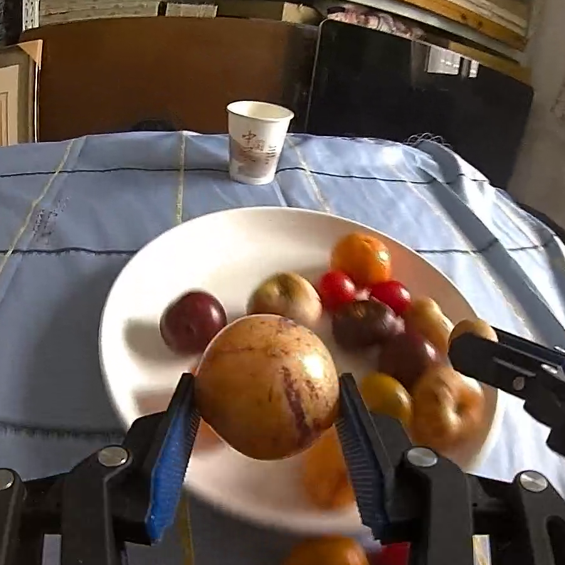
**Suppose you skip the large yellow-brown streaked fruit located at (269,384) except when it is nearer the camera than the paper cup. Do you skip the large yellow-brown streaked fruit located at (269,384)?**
No

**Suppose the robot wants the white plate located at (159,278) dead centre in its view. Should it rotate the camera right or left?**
Left

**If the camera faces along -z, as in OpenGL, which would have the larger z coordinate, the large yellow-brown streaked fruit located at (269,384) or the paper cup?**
The large yellow-brown streaked fruit

